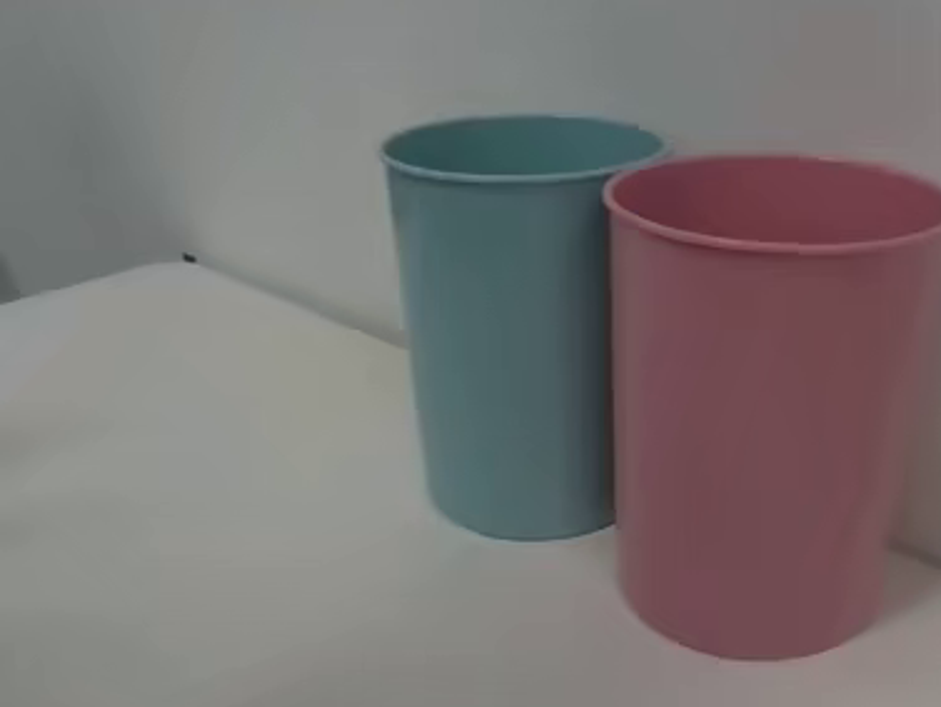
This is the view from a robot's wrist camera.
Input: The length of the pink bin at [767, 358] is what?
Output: It's 10.5 inches long.
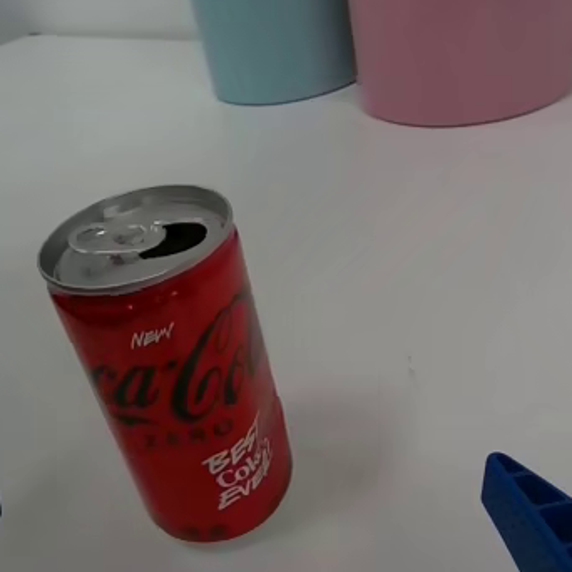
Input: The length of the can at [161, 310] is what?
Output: It's 4.3 inches long.
